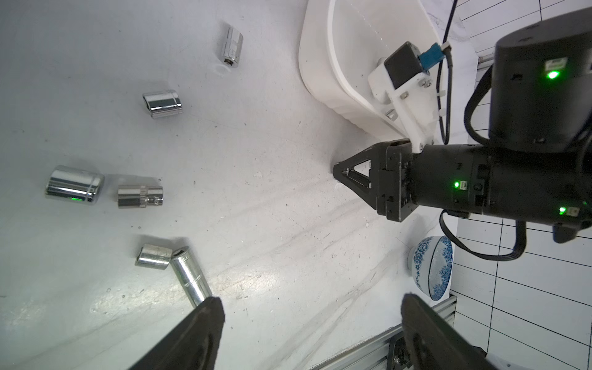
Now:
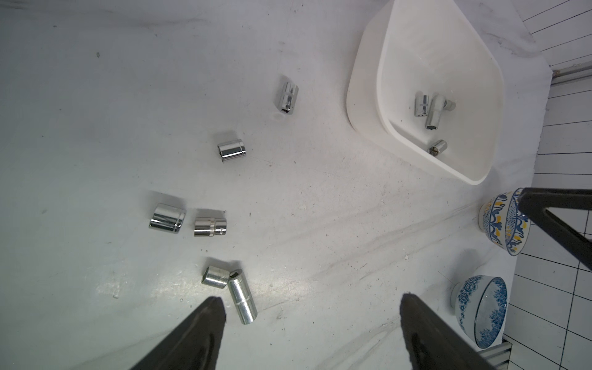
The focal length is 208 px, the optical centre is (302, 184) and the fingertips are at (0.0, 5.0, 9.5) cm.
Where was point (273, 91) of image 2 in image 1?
[212, 39]
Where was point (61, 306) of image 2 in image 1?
out of view
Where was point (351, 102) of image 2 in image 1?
[303, 60]
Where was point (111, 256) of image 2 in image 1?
out of view
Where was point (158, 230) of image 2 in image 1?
[61, 199]
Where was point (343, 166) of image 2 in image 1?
[300, 131]
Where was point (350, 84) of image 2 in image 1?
[301, 40]
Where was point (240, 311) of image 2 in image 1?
[190, 293]
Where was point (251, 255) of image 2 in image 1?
[200, 230]
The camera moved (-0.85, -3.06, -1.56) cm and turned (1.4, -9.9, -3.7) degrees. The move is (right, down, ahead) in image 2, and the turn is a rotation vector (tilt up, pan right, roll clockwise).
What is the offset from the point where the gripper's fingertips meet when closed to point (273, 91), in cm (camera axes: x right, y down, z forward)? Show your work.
Match in image 1: (212, 39)
Lens distortion: small
With the camera's turn undone = (212, 39) rotated by (-1.4, 9.9, 3.7) degrees = (262, 50)
Disparity in y = 50 − 91 = -41 px
Pixels from centre = 50 − 184 = -134 px
Depth = (focal length × move down − pixels from centre × move ahead) / disparity = (208 × (-3.06) − (-134) × (-1.56)) / (-41) = (-636.48 − 209.04) / (-41) = -845.52 / (-41) = 20.6 cm
Right of the camera ≈ -2.9 cm
Down from the camera ≈ -8.6 cm
From the fingertips = (right, down, depth) − fingertips = (-2.9, -8.6, 20.6) − (0.0, 5.0, 9.5) = (-2.9, -13.6, 11.1) cm
Is that point where the fingertips would close? no
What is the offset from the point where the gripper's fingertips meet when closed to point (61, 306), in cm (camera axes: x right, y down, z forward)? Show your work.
Match in image 1: out of view, so can't triangulate
Depth by eye ≈ 15.0 cm
Right of the camera ≈ -17.5 cm
Down from the camera ≈ 8.3 cm
From the fingertips = (right, down, depth) − fingertips = (-17.5, 8.3, 15.0) − (0.0, 5.0, 9.5) = (-17.5, 3.3, 5.5) cm
Is that point where the fingertips would close? no
